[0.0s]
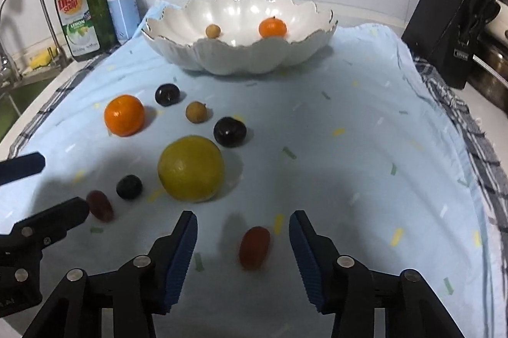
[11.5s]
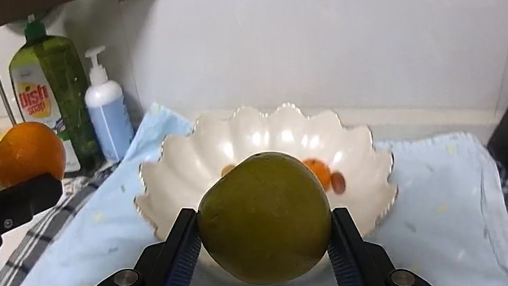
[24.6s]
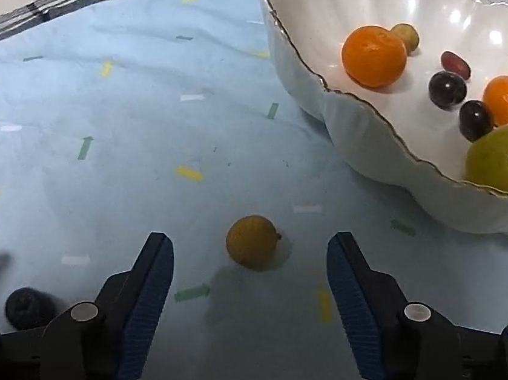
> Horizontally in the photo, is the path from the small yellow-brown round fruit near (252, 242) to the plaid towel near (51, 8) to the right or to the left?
Left.
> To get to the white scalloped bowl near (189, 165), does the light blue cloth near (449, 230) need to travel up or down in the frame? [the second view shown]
Up.
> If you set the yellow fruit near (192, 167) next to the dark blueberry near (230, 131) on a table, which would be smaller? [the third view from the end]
The dark blueberry.
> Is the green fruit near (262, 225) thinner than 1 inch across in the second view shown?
No.
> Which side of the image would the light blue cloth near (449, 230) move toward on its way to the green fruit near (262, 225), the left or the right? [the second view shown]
Left.
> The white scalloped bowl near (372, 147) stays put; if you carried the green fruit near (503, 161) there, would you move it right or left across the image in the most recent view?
Left.
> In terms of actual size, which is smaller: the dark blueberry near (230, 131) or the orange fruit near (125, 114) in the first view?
The dark blueberry.
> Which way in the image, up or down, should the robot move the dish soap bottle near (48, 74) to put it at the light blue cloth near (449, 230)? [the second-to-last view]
Down.
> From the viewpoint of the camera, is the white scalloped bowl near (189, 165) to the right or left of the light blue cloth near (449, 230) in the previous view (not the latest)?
Left.
